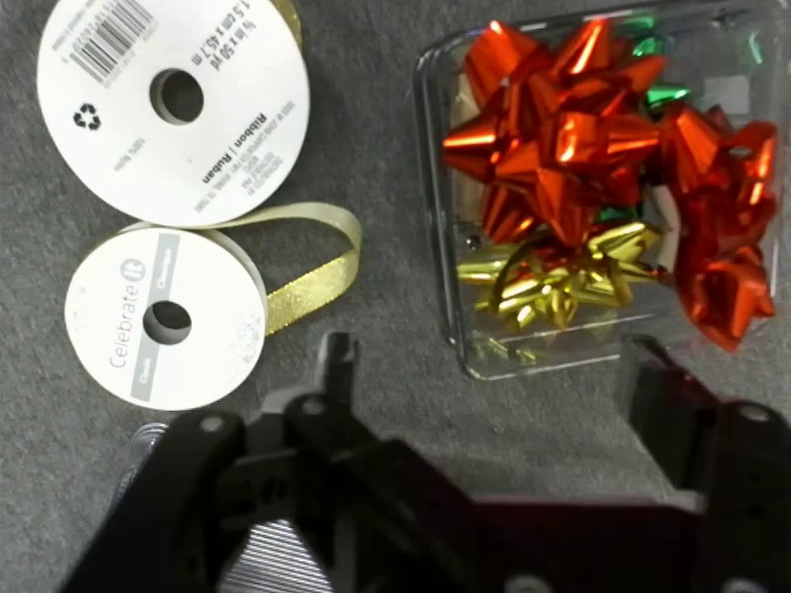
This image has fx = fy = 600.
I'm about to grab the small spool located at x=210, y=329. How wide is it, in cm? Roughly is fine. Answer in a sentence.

Edge to edge, the small spool located at x=210, y=329 spans 8 cm.

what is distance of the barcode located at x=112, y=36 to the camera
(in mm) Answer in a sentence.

From the viewpoint of this photo, the barcode located at x=112, y=36 is 218 mm away.

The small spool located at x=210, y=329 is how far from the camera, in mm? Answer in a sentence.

The z-distance from the camera to the small spool located at x=210, y=329 is 258 mm.

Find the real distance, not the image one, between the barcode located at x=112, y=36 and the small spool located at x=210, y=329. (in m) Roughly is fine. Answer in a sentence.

The direct distance between the barcode located at x=112, y=36 and the small spool located at x=210, y=329 works out to 0.12 m.

